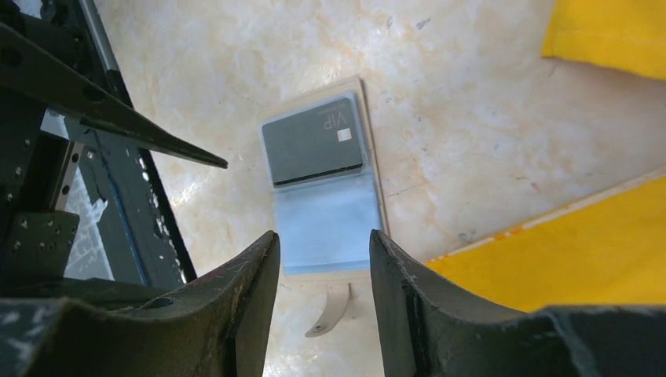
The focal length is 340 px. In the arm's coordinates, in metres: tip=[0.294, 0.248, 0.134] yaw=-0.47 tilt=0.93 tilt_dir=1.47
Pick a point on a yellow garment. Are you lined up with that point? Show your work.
Yellow garment: at (606, 33)
Where the gripper would land if lowered straight down: (395, 215)
Gap right in the picture ≈ 0.117 m
Gap up in the picture ≈ 0.097 m
Picture right, in the arm's axes = (cos(yaw), sin(yaw)) = (cos(-0.47), sin(-0.47)) = (0.892, -0.453)
Picture up, in the arm's axes = (-sin(yaw), cos(yaw)) = (0.453, 0.892)
Move = gap right × picture right + gap up × picture up = 0.117 × (0.892, -0.453) + 0.097 × (0.453, 0.892) = (0.148, 0.034) m
Goal = tip + move = (0.294, 0.248) + (0.148, 0.034) = (0.442, 0.282) m
Distance to move = √(0.148² + 0.034²) = 0.152 m
Lined up (within 0.02 m)? 0.152 ≥ 0.02, so no
